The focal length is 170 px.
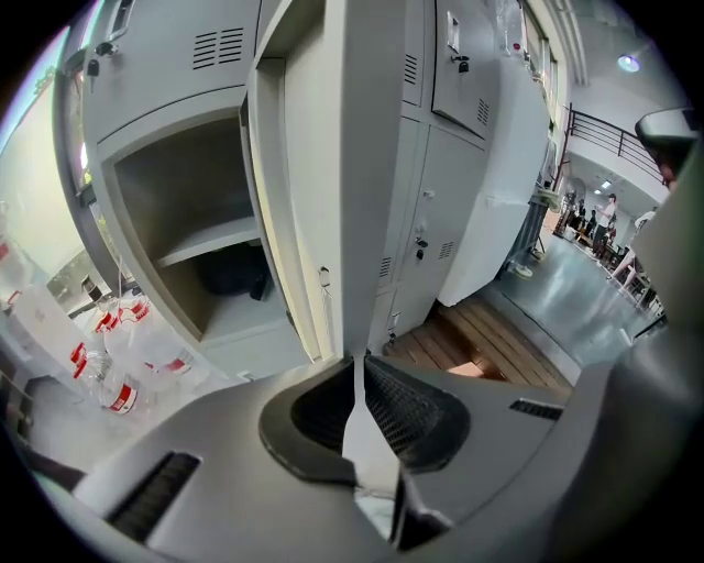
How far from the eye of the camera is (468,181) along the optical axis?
15.39 inches

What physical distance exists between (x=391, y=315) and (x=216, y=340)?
0.57 m

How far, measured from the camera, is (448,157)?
0.32 metres

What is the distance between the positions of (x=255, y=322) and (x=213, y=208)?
42.6 cm

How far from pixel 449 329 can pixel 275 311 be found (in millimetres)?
814

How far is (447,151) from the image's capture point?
0.999 feet

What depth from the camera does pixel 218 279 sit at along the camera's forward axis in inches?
15.10

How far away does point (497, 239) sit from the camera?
56.5cm

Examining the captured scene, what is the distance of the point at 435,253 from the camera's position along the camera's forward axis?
0.52 meters

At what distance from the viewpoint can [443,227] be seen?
459 millimetres

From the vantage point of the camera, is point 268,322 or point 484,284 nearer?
point 268,322

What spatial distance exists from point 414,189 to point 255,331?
511 millimetres

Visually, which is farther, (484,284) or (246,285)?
(484,284)

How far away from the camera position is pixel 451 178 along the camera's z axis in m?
0.36

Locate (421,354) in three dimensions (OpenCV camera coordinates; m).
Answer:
(0.329, 0.366, 0.727)

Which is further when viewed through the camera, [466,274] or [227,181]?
[466,274]

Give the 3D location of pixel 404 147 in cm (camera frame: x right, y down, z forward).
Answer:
(9.9, -25.7, 26.7)
